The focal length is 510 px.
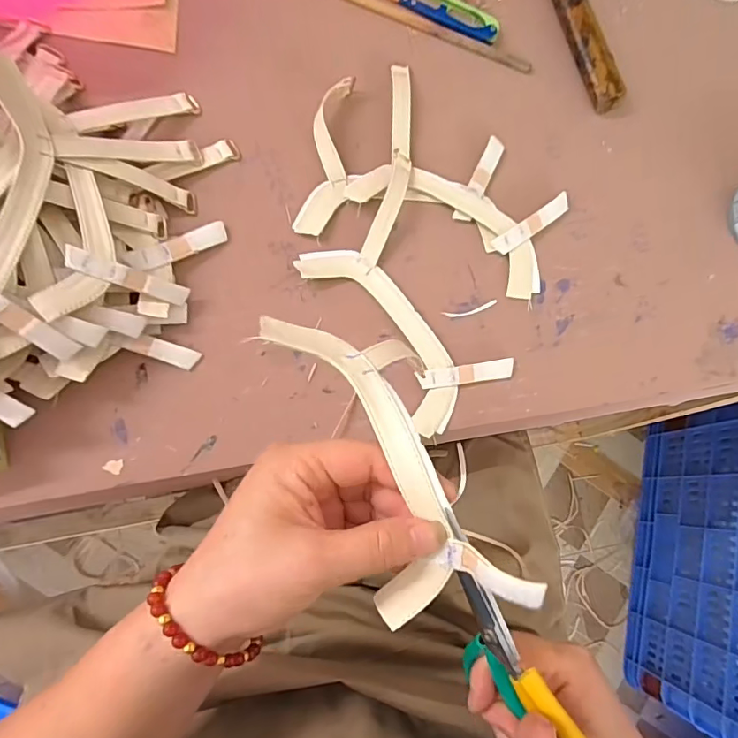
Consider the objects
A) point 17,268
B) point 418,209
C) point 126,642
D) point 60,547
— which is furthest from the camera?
point 60,547

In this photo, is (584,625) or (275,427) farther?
(584,625)

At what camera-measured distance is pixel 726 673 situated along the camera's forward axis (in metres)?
0.720

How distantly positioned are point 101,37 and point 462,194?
11.10 inches

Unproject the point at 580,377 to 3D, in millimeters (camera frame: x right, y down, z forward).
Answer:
(163, 8, 379)

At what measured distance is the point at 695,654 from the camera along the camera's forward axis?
0.793 metres

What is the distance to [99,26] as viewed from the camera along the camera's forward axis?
415 millimetres

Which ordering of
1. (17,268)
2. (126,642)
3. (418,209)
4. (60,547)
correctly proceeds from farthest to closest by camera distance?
(60,547), (418,209), (17,268), (126,642)

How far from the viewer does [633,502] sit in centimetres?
103.9

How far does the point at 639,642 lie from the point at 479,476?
0.828 metres

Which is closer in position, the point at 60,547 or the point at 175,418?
the point at 175,418

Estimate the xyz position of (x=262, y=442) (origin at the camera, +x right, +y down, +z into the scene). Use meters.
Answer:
(-0.073, 0.053, 0.358)

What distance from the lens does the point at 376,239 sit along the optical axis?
385mm

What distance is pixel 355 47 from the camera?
42.2cm

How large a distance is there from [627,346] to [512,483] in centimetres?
14.7

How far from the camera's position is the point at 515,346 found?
379 mm

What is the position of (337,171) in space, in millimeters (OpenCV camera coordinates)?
(-21, -142, 398)

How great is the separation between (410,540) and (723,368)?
0.323 metres

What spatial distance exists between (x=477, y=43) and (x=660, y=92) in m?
0.161

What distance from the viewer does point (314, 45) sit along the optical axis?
0.420m

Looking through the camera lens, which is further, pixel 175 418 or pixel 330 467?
pixel 175 418

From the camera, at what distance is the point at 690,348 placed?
0.387 meters
